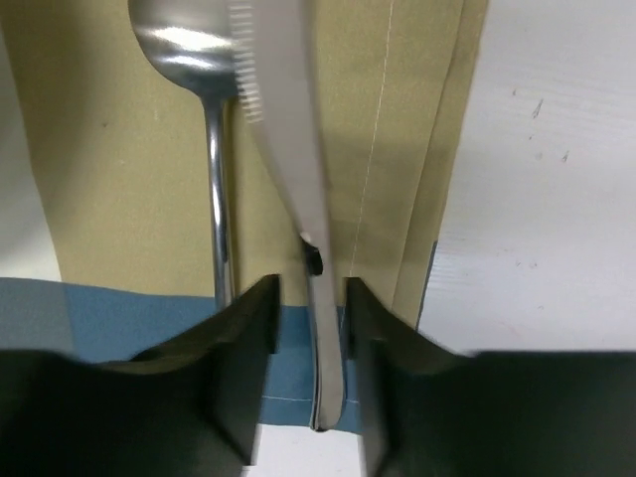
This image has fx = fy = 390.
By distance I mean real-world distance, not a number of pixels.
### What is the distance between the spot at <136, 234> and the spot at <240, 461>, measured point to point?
3.9 inches.

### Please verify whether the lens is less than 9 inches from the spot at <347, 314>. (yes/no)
Yes.

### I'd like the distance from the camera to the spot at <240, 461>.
3.8 inches.

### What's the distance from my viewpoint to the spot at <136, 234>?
6.1 inches.

